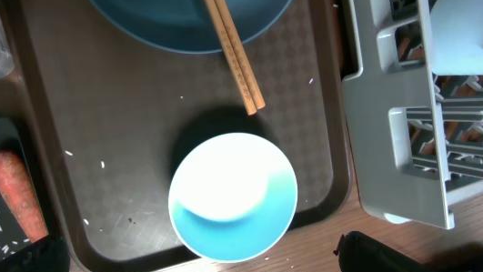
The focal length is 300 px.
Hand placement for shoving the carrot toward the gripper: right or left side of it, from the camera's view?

left

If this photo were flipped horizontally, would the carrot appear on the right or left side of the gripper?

right

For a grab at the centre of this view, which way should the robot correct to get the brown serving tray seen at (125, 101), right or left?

left

